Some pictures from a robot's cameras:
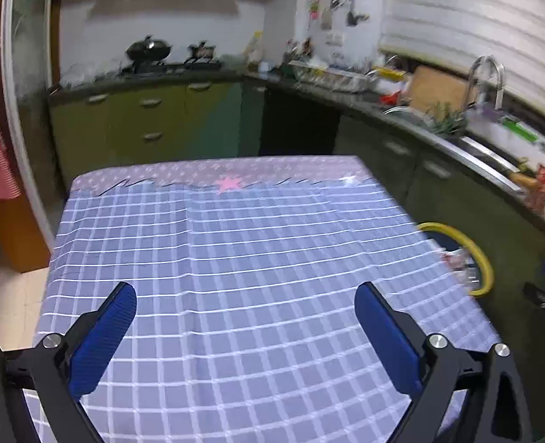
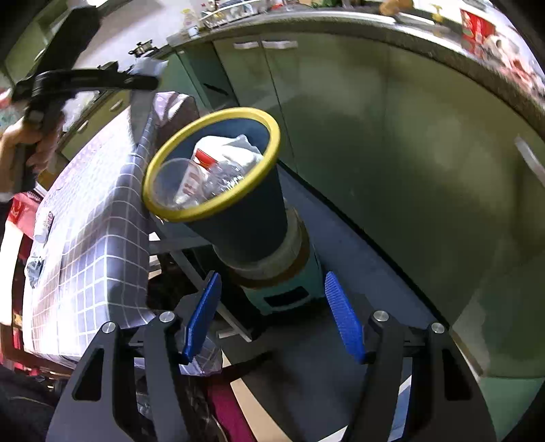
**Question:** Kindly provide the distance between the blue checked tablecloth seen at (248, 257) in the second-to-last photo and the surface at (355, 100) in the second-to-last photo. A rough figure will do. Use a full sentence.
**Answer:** Taking depth into account, the blue checked tablecloth seen at (248, 257) in the second-to-last photo and the surface at (355, 100) in the second-to-last photo are 110 cm apart.

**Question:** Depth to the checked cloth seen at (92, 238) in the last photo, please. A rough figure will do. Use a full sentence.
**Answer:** From the lens, the checked cloth seen at (92, 238) in the last photo is about 20 cm away.

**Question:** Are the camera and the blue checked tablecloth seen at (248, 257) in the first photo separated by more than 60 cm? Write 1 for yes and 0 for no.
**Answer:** 0

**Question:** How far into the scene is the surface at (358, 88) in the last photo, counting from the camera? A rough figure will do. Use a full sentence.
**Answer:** The distance from the camera to the surface at (358, 88) in the last photo comes out to 33 cm.

